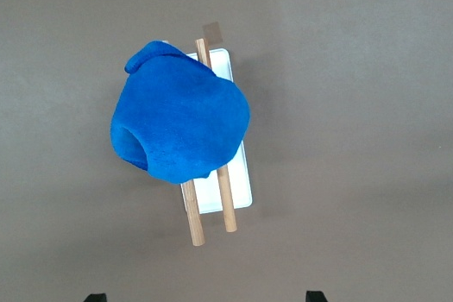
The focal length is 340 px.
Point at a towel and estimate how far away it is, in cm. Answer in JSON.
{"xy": [179, 129], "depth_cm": 33.6}
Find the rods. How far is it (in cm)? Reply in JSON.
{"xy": [227, 206], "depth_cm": 42.7}
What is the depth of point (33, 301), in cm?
56.6
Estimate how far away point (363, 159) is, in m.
0.515
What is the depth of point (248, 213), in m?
0.533
